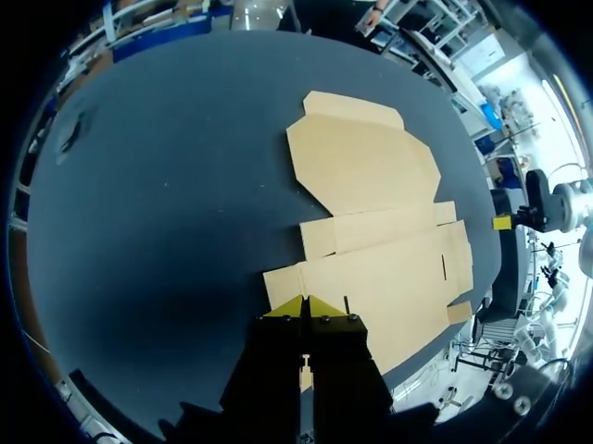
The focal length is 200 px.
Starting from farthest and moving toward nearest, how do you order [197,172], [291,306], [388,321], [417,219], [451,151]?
[451,151]
[417,219]
[388,321]
[197,172]
[291,306]

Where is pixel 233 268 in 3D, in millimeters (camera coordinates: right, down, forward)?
(-66, 37, 168)

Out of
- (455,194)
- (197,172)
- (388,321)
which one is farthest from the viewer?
(455,194)

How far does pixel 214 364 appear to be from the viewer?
0.143 metres

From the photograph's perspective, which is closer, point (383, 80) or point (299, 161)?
point (299, 161)

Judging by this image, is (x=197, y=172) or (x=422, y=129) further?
(x=422, y=129)

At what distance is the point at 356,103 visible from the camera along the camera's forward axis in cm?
25.0

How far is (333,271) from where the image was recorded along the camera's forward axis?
0.198 meters

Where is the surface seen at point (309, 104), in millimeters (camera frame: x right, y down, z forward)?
(5, -169, 224)

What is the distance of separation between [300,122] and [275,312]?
8.30 inches

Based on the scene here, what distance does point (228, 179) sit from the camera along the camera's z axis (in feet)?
0.591

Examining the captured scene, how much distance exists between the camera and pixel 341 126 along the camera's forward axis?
236 mm

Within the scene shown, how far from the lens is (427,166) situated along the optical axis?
0.912ft

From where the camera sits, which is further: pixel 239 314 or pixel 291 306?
pixel 239 314

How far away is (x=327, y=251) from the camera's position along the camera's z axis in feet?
0.635

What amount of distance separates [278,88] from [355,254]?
24.4cm

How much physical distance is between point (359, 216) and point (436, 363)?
6.541ft

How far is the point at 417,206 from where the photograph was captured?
255 millimetres

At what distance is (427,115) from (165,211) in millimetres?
535

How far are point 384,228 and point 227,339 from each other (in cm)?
21.6

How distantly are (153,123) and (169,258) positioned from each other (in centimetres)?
17.0

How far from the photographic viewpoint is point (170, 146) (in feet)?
0.539

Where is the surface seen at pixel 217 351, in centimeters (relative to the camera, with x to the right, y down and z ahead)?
(-8.5, 12.0, 14.8)
